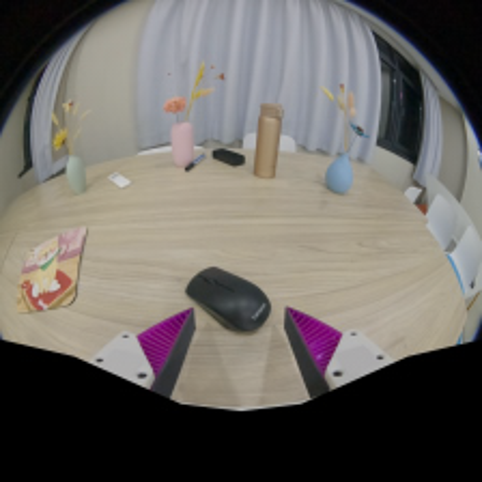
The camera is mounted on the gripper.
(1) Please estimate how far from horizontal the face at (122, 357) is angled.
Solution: 39 degrees
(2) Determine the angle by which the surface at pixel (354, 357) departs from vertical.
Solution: 50 degrees
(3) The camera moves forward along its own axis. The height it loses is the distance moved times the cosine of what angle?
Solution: 47 degrees
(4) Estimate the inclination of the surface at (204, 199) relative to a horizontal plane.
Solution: 0 degrees
